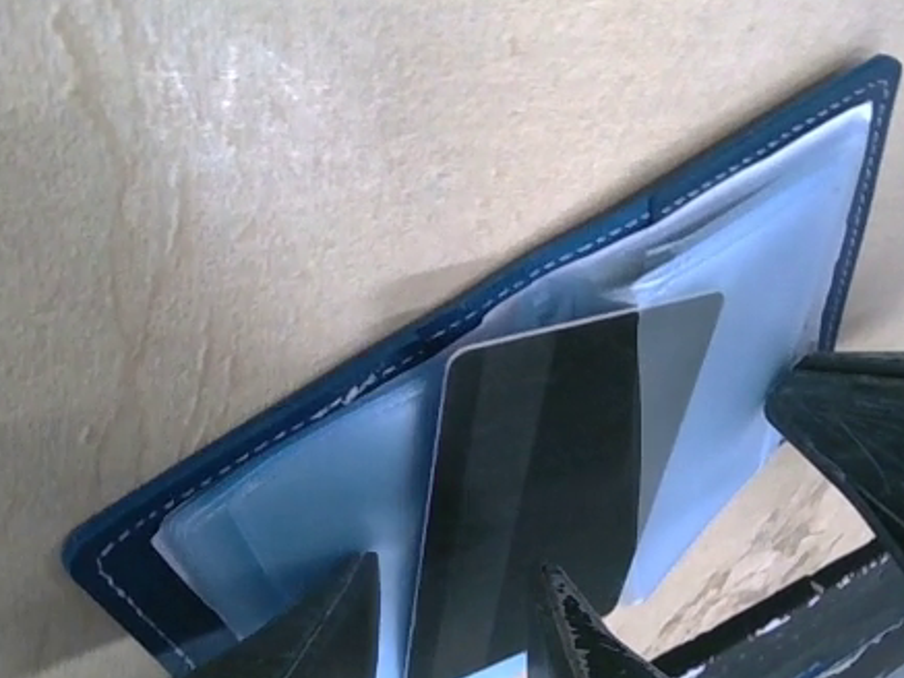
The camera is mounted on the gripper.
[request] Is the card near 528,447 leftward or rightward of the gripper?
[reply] Right.
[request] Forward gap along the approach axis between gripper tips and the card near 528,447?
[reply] Looks like 2.1 cm.
